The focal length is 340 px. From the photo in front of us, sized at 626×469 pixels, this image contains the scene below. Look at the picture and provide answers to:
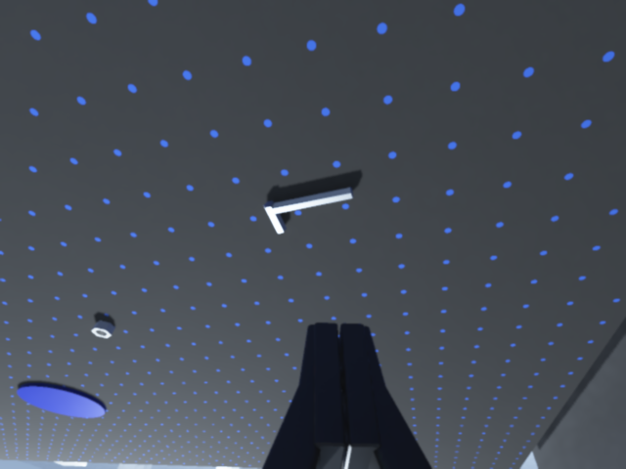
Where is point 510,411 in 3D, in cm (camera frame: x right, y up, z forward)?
(18.9, -17.0, 32.3)

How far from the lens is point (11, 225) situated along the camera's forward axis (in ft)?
0.63

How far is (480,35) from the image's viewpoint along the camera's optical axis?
0.11 meters

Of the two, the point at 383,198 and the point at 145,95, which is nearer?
the point at 145,95

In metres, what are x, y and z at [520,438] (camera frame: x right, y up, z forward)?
(0.229, -0.225, 0.370)

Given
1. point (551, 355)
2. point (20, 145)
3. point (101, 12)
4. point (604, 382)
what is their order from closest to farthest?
1. point (101, 12)
2. point (20, 145)
3. point (551, 355)
4. point (604, 382)

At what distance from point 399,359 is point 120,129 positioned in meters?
0.24

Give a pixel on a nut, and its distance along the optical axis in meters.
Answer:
[103,329], 0.256 meters

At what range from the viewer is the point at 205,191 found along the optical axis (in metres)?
0.17

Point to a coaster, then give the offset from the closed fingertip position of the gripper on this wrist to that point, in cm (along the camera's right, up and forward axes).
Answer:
(62,400), offset (-29.5, -15.4, 27.2)

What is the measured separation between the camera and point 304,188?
15.9cm

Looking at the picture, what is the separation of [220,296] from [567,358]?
0.26 m

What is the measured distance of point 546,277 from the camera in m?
0.19

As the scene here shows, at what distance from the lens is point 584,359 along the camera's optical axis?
0.25m

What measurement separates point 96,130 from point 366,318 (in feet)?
0.61

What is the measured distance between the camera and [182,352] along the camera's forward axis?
287 millimetres

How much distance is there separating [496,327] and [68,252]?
0.28 meters

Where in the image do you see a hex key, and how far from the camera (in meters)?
[303,203], 0.159 meters

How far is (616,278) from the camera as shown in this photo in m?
0.19

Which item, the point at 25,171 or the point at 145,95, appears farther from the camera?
the point at 25,171
